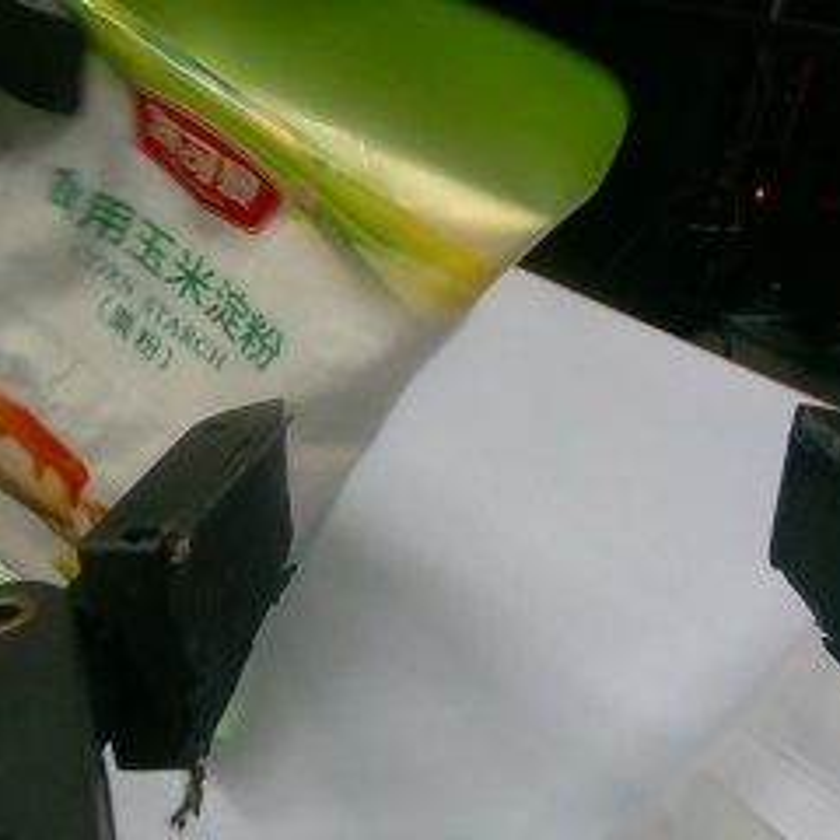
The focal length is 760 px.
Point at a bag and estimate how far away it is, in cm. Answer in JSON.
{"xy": [173, 299], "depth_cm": 17.5}
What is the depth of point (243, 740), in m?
0.28
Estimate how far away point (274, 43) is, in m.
0.16
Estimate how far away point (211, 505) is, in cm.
7.1
